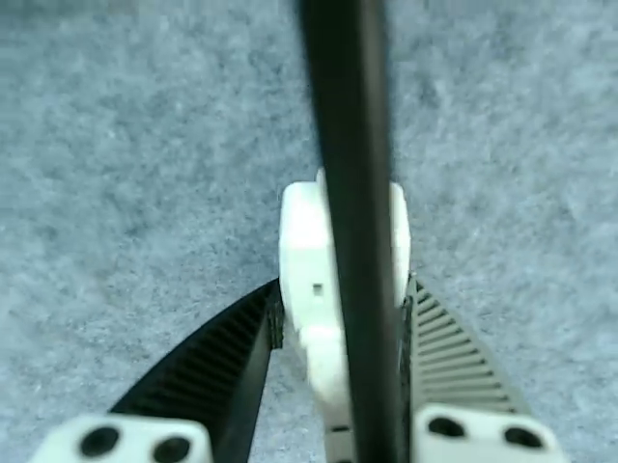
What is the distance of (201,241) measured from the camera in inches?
4.57

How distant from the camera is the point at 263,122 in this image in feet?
0.310

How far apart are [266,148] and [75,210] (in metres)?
0.052

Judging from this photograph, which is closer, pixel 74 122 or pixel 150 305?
pixel 74 122

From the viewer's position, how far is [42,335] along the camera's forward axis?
142 mm

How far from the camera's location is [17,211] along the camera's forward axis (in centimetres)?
11.0

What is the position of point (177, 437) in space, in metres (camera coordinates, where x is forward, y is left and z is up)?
(0.073, 0.022, -0.034)

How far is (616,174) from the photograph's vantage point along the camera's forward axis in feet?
0.334

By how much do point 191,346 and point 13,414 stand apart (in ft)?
0.416

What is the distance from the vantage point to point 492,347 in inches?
5.64

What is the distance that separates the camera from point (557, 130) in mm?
95

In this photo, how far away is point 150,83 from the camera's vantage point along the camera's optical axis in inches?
3.52

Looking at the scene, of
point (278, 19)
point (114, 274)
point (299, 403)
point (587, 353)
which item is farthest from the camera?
point (299, 403)

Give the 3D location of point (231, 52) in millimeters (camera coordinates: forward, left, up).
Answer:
(85, 15, 35)

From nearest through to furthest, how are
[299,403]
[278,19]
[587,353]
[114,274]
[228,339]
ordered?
[278,19] < [228,339] < [114,274] < [587,353] < [299,403]

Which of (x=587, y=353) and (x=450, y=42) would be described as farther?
(x=587, y=353)

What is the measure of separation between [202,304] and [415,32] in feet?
0.305

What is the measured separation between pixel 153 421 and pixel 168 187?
53mm

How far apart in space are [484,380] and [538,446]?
0.017 metres

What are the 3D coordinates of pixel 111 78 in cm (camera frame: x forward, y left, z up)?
(8.9, 4.0, 3.1)

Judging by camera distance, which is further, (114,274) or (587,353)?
(587,353)

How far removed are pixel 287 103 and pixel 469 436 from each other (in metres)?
0.071

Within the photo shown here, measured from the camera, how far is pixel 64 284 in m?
0.127
